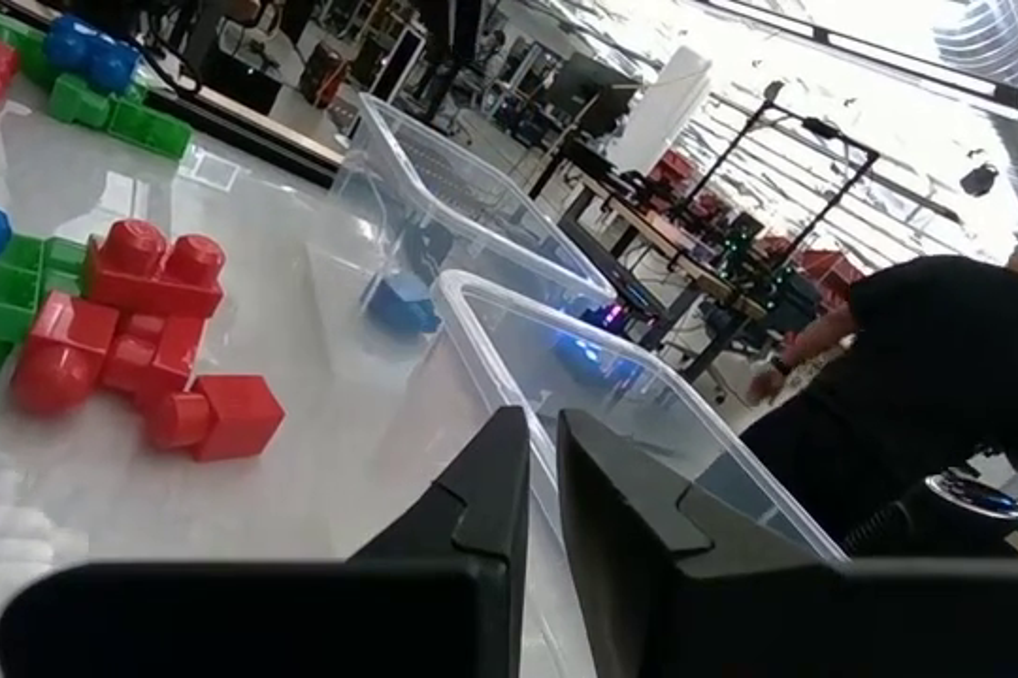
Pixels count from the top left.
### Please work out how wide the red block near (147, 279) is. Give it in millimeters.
43 mm, roughly.

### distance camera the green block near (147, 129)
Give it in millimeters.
Maybe 545 mm.

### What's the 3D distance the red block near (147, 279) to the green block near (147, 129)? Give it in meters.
Around 0.303 m, point to point.

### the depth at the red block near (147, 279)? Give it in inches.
About 12.5 in from the camera.

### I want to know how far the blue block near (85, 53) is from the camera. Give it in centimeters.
That's 51.1 cm.

